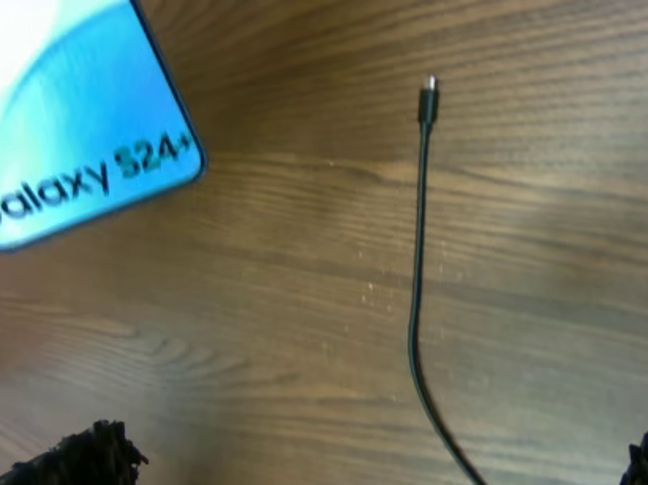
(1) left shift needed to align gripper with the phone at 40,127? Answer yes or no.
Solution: yes
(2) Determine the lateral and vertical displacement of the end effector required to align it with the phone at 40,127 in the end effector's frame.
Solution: Left by 103 millimetres, then up by 46 millimetres.
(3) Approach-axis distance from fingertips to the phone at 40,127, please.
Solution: About 80 millimetres.
